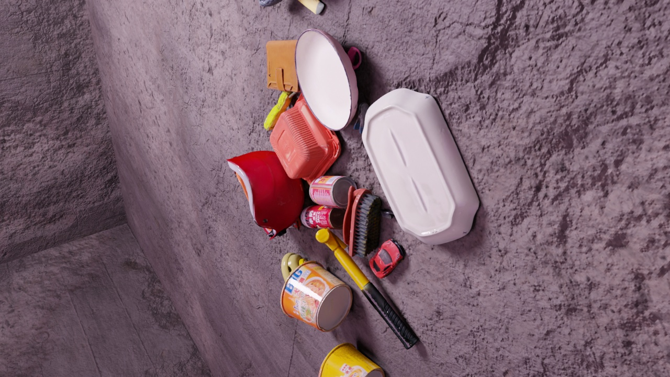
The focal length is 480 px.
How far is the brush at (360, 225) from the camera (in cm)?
96.4
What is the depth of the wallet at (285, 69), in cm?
104.1
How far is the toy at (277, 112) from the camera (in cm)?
107.9
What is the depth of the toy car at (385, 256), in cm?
96.2
